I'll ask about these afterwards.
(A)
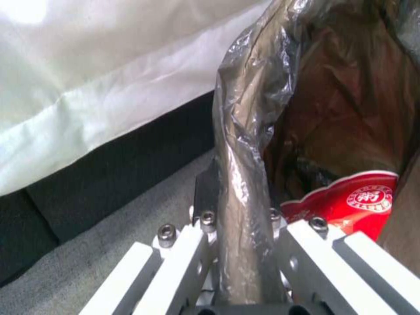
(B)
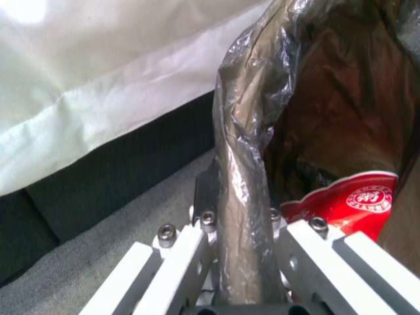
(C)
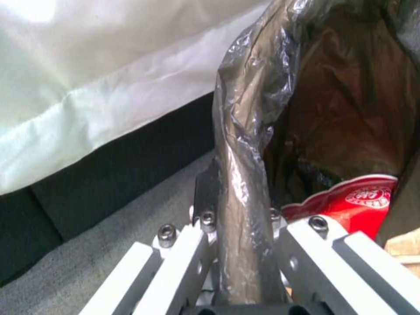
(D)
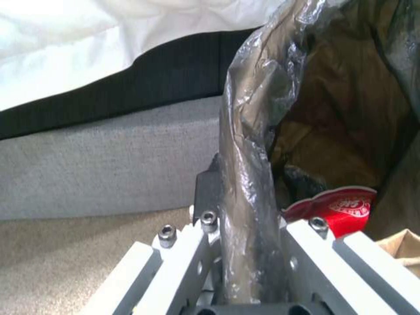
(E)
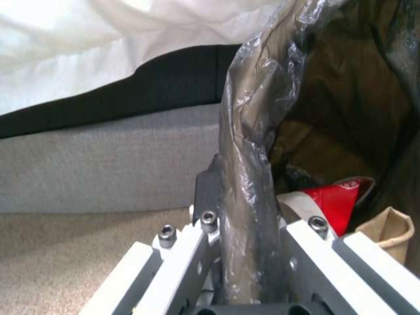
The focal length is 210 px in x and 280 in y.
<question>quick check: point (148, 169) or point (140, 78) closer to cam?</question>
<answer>point (140, 78)</answer>
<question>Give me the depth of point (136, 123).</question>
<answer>about 15.5 in</answer>
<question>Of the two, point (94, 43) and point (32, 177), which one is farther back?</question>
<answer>point (32, 177)</answer>
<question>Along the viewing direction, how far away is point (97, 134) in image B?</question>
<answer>about 5.3 in</answer>
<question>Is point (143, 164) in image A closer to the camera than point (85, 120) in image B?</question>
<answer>no</answer>
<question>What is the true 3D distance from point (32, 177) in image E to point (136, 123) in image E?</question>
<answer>about 8.6 in</answer>
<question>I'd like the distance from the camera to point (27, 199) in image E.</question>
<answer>about 17.1 in</answer>
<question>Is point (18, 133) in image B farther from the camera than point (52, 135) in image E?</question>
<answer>no</answer>
